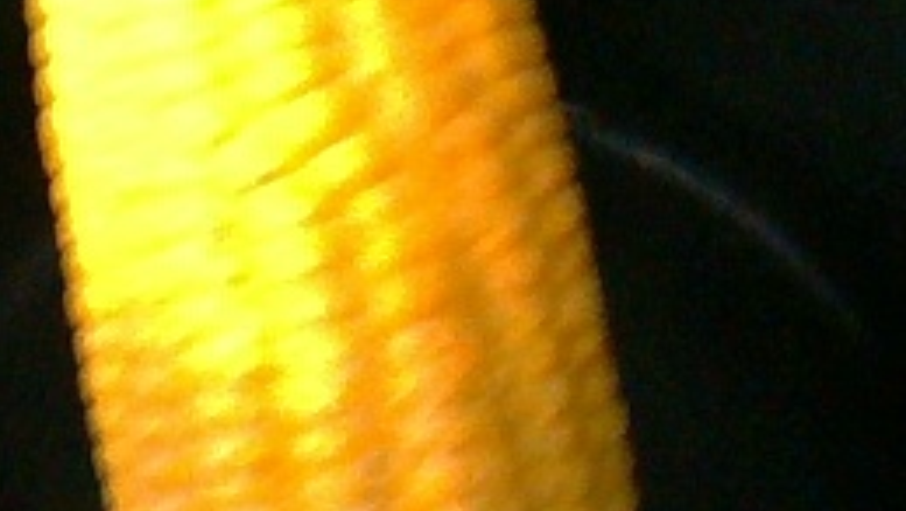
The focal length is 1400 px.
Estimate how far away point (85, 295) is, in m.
0.11
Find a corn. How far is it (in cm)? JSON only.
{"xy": [351, 393], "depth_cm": 10.2}
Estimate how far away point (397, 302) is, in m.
0.10
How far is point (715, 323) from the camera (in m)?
0.18
